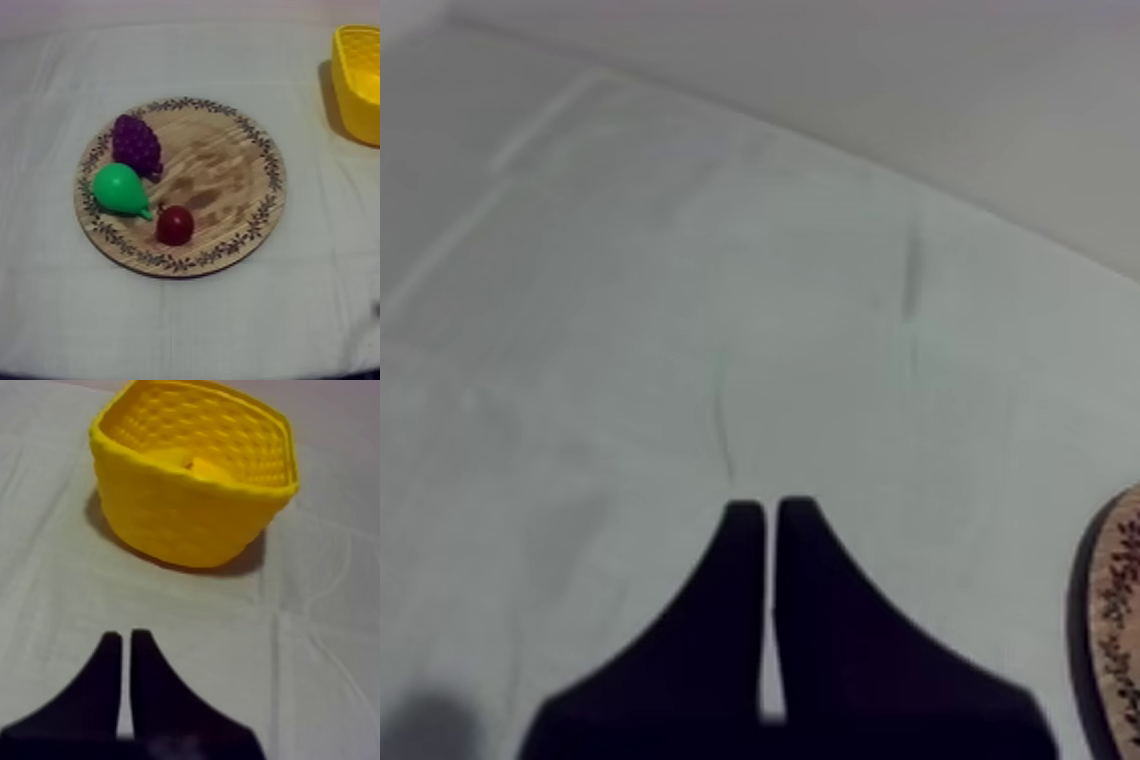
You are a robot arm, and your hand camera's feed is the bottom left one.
Find the depth of point <30, 609>. Answer in centimeters. Digits only. 29.4
Of the two, point <57, 442> and point <216, 646>, which is closest to the camera? point <216, 646>
How far is point <213, 607> from point <291, 611>, in centimeters? Digits only. 8.0
What's the depth of point <298, 628> in this frame, in centimeters? Digits only. 35.6
Let me know the depth of the basket at pixel <195, 511>. Answer in centimeters. Digits only. 30.3
Estimate how far point <216, 646> lies from the basket at pixel <195, 511> in the physical scene. Answer in centimeters. Digits only. 11.0
How far is point <291, 611> from me, looking through this camera, in centimeters? Digits only. 36.8
What is the depth value of point <213, 607>, in centimeters? Digits only. 34.5
